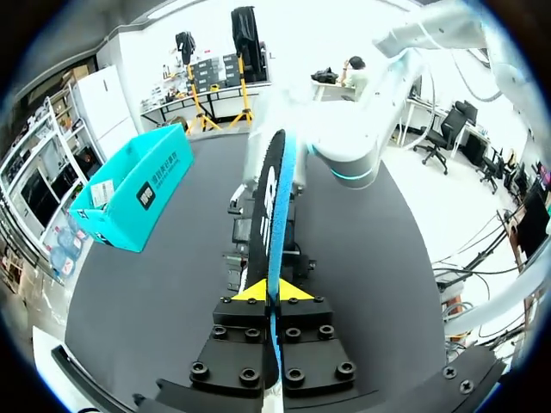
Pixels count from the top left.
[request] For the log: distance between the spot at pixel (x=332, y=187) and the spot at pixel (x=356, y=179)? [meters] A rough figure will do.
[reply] Around 0.18 meters.
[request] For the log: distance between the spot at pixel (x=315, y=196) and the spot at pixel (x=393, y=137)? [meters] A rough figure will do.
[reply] Around 2.90 meters.
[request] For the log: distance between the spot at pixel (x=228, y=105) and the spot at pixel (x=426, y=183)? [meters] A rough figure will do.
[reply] Around 3.18 meters.
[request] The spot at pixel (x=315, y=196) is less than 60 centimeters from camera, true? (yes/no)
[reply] Yes
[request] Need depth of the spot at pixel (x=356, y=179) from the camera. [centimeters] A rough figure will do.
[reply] 29 centimeters.
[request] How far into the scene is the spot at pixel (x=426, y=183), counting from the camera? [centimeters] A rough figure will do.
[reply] Roughly 156 centimeters.
